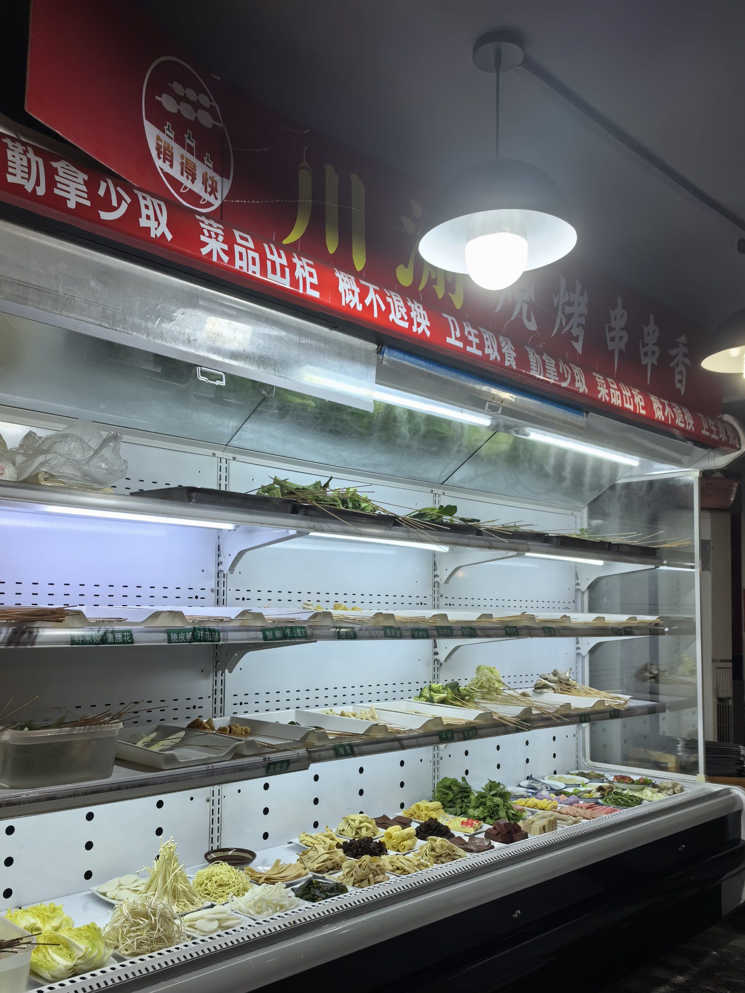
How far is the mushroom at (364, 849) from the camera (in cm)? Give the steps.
Opposite edges: (341, 849), (386, 846)
True size: about 12.6 cm
Size in pixels = sqrt((386 - 341)^2 + (849 - 846)^2) = 45 px
Focal length: about 870 px
Distance from the camera = focal length * true size / size in pixels = 870 * 12.6 / 45 = 243.6 cm
